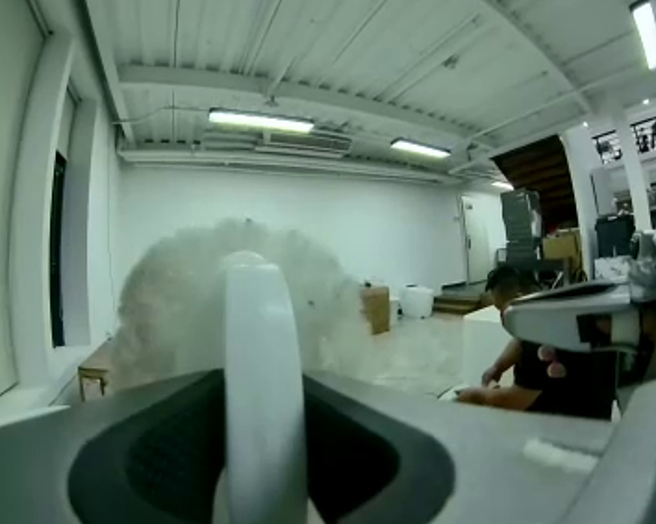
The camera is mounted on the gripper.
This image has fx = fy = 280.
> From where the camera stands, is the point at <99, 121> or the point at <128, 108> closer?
point at <99, 121>
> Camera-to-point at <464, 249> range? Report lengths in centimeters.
615
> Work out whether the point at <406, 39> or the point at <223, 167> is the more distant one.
point at <223, 167>
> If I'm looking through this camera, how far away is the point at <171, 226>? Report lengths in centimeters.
319
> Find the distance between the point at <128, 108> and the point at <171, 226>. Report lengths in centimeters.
156
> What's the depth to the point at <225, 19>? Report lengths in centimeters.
155
